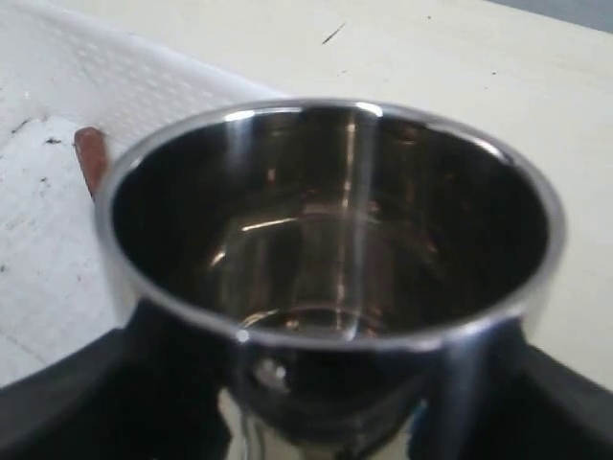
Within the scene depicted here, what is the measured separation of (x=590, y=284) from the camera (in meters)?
0.21

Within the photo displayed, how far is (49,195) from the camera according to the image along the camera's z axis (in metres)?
0.24

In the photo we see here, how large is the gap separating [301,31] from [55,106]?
149mm

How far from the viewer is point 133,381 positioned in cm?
9.0

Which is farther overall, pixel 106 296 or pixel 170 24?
pixel 170 24

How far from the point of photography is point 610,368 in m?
0.19

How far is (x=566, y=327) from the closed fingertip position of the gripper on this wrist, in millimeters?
138

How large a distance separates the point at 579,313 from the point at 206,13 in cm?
26.9

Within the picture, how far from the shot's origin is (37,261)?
0.23 metres

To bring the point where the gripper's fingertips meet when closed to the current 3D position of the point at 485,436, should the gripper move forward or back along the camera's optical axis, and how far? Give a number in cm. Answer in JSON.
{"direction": "back", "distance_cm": 2.3}

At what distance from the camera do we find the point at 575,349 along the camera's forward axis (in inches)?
7.81

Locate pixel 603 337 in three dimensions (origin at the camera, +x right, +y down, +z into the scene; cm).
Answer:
(12.5, 5.3, 20.0)

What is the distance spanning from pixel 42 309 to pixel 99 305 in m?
0.03

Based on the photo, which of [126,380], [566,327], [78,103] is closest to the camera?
[126,380]

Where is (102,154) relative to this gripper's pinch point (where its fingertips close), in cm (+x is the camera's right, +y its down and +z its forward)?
(-10.8, -6.3, 13.0)

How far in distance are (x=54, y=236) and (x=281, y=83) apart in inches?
5.69

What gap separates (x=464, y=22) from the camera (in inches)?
11.51

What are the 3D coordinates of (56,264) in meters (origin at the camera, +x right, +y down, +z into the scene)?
(-0.118, 0.025, 0.225)

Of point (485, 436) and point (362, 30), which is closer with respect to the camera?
point (485, 436)

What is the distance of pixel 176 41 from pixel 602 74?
25.0 cm

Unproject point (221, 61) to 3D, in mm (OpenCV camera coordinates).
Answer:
(-50, -90, 285)

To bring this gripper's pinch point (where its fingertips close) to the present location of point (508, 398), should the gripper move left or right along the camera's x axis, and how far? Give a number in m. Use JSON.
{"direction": "right", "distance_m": 0.036}

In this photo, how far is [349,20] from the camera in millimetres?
297

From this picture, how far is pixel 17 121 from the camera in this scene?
0.26 m

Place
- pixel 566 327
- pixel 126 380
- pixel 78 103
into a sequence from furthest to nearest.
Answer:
pixel 78 103
pixel 566 327
pixel 126 380

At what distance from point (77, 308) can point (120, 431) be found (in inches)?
5.78
